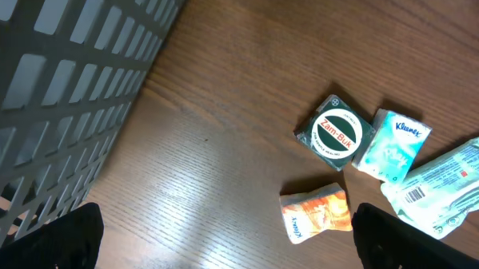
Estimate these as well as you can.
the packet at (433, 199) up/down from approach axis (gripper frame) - down: 12.6 cm
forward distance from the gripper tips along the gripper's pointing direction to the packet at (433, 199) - 15.1 cm
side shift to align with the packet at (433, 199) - right: 23.2 cm
